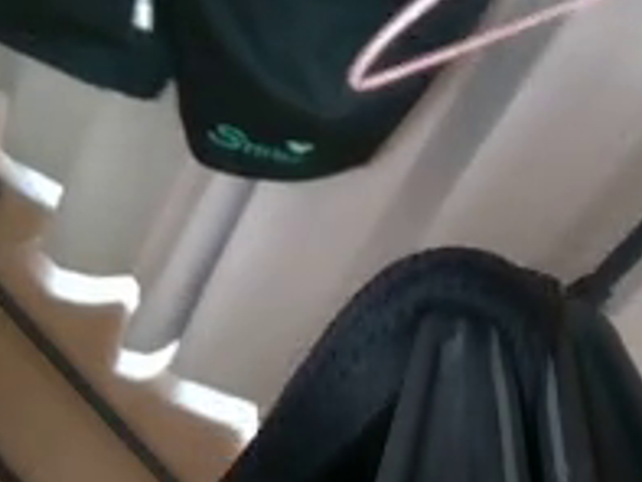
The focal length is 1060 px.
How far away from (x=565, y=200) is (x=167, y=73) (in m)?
0.376

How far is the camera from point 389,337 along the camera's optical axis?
113 millimetres

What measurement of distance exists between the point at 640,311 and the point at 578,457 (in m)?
0.891

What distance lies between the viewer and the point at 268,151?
960 millimetres

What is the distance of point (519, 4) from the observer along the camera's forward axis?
90.4cm

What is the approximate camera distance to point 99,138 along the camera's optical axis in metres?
1.358

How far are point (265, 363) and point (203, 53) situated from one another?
63.8 cm

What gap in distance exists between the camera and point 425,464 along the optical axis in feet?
0.299

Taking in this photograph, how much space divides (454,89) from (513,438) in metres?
0.952

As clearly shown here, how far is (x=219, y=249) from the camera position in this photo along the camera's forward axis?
130.9 cm

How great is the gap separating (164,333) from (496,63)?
0.693 m

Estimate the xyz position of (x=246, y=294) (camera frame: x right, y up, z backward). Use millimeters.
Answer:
(-90, -69, -1341)

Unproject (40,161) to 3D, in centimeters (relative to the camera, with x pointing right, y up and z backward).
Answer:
(-39.7, 11.0, -159.8)

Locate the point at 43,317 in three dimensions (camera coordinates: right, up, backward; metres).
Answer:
(-0.380, -0.110, -1.520)

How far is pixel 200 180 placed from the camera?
4.166 ft

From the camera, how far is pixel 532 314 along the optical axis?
101 millimetres

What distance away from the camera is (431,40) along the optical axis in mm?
867
